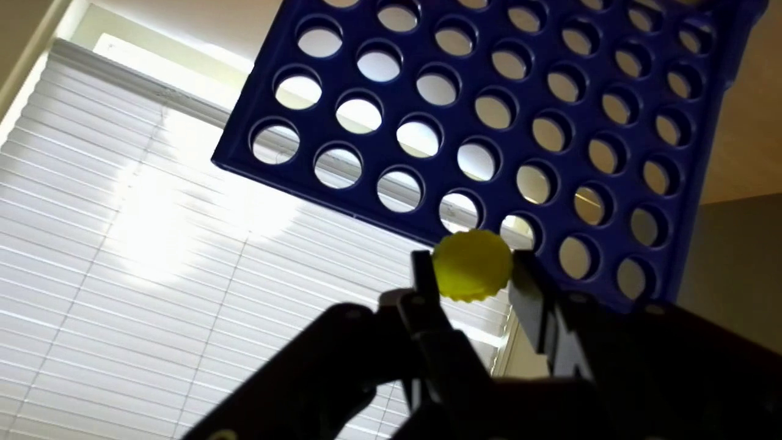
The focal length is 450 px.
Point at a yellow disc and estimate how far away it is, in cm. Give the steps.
Position in the image: (471, 255)
Endpoints: (466, 232), (480, 299)
Apparent size = √((480 - 466)² + (299 - 232)²) = 68 px
Real size ≈ 2.5 cm
Depth = focal length · real size / apparent size = 450 · 2.5 / 68 = 16.5 cm
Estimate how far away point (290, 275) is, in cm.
77.4
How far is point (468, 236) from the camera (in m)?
0.165
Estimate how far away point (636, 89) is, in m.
0.262
